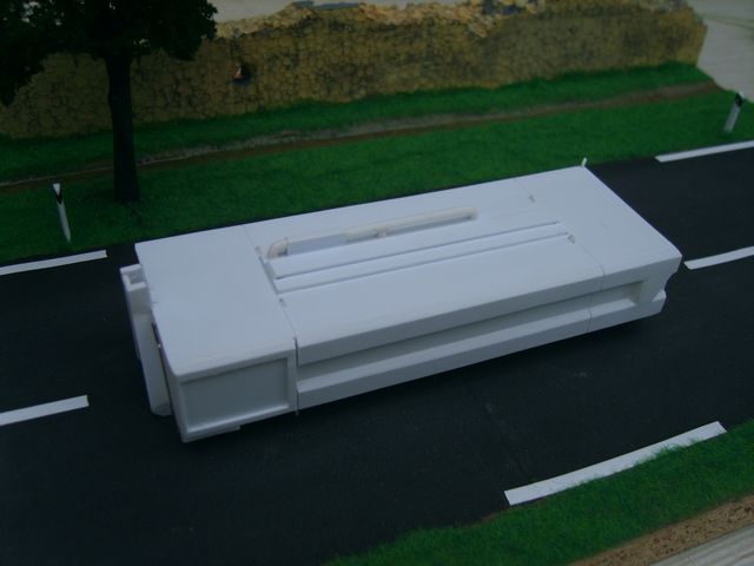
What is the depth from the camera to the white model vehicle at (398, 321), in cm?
12.8
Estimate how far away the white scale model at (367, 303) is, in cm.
12.8
